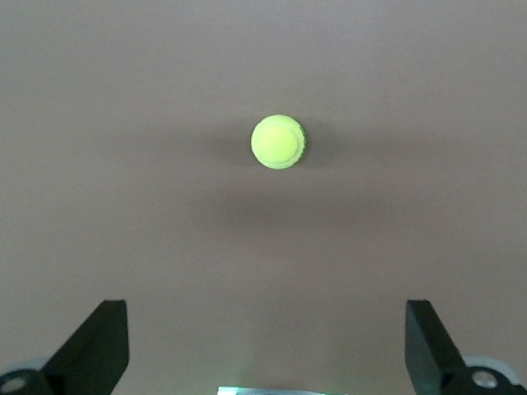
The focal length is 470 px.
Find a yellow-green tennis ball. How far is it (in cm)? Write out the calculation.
Location: (278, 135)
Endpoints: (251, 142), (304, 142)
Apparent size = 304 - 251 = 53 px
Actual size ~ 6.3 cm
Distance from the camera = focal length * actual size / apparent size = 470 * 6.3 / 53 = 55.9 cm
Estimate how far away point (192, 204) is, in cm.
62.9
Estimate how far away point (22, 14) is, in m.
0.58
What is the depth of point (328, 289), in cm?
64.9
